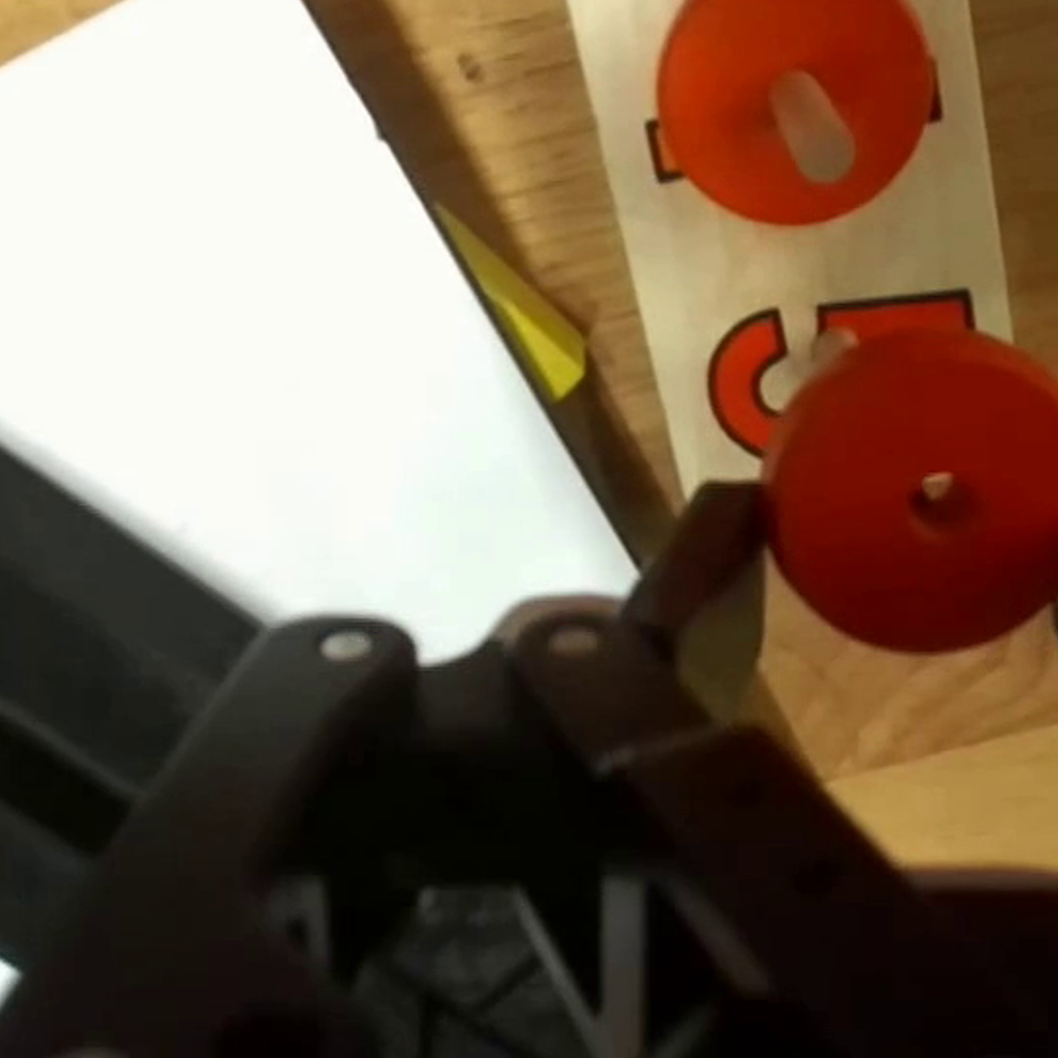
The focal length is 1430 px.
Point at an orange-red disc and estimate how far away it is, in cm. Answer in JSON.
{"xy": [794, 8], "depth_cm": 18.4}
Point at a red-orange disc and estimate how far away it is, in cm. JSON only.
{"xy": [932, 475], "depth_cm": 15.2}
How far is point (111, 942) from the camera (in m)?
0.088
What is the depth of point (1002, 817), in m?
0.265
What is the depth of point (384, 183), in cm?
18.9
